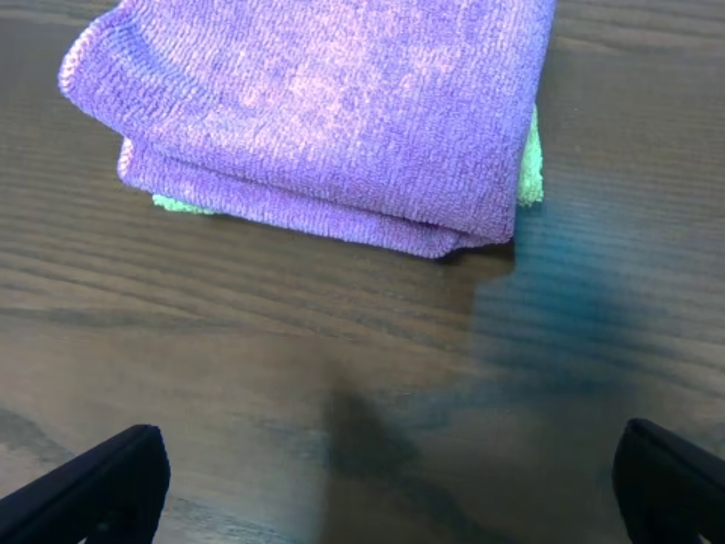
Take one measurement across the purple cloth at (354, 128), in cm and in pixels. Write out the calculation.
True span: about 13.5 cm
Edge pixels: (112, 128), (527, 128)
Apparent span = 527 - 112 = 415 px
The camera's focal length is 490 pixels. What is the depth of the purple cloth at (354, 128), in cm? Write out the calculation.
Distance = focal length * true span / apparent span = 490 * 13.5 / 415 = 15.9 cm
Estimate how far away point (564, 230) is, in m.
0.21
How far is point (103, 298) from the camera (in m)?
0.21
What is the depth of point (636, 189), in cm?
21.2
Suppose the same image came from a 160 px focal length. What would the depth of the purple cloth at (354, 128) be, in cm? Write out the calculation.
Distance = focal length * true span / apparent span = 160 * 13.5 / 415 = 5.2 cm
